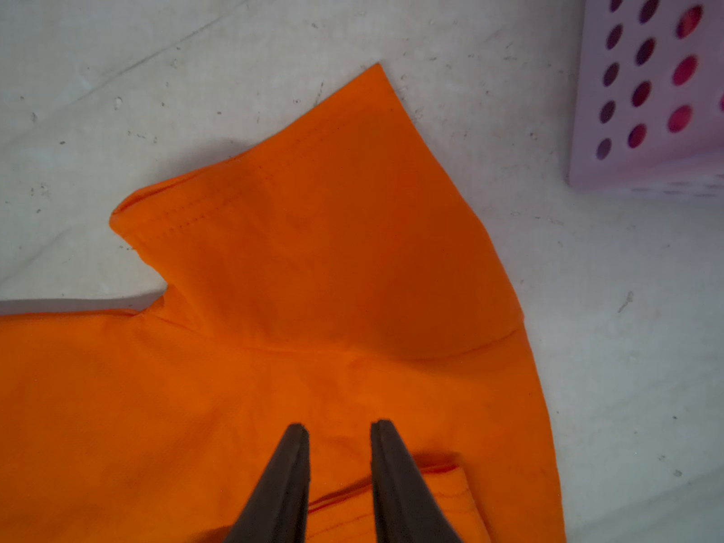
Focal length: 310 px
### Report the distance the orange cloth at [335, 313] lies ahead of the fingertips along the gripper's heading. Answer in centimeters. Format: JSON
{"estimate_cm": 6.4}

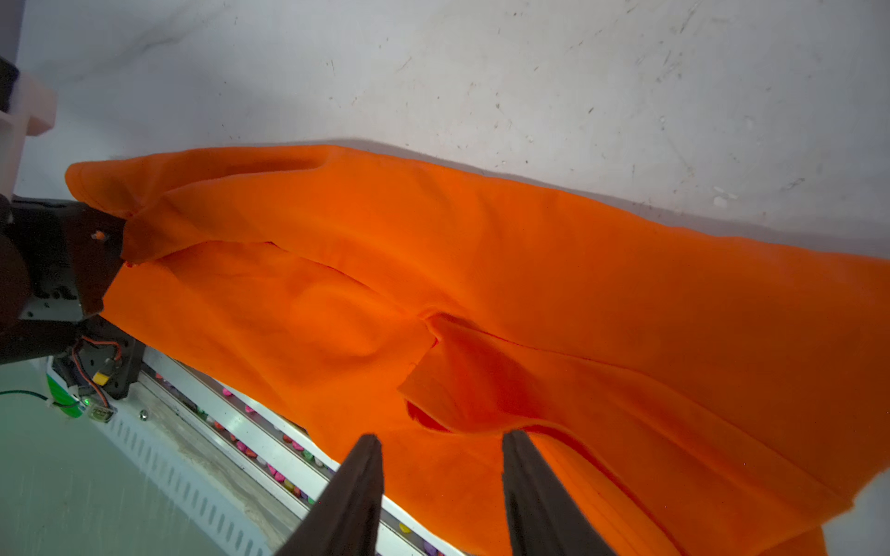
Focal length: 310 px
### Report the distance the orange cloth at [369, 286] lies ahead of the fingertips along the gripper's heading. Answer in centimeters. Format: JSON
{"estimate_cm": 11.1}

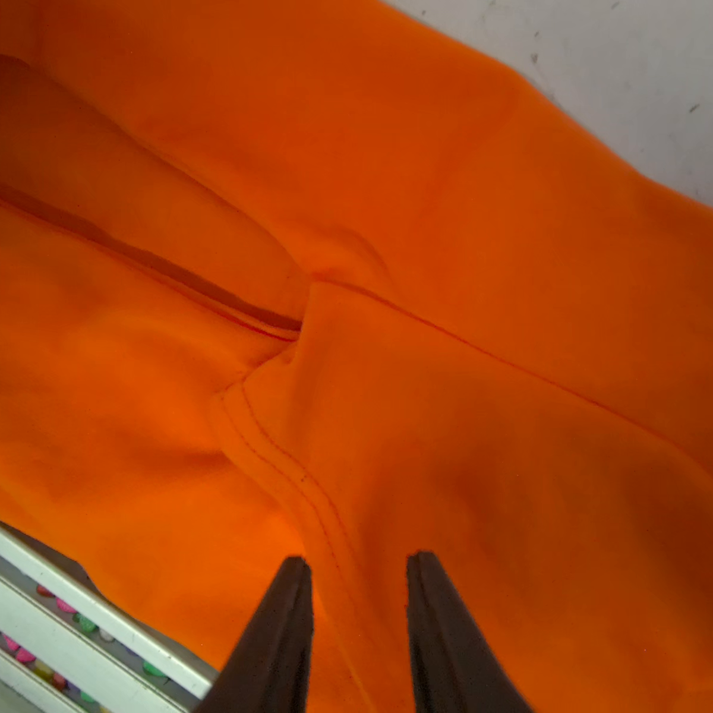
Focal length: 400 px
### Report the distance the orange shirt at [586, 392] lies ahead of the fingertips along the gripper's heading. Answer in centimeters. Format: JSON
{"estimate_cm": 5.4}

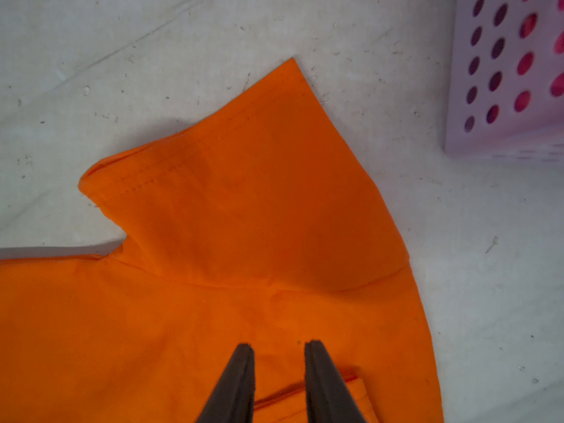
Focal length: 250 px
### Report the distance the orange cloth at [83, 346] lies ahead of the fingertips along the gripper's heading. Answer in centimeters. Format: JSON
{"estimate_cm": 4.0}

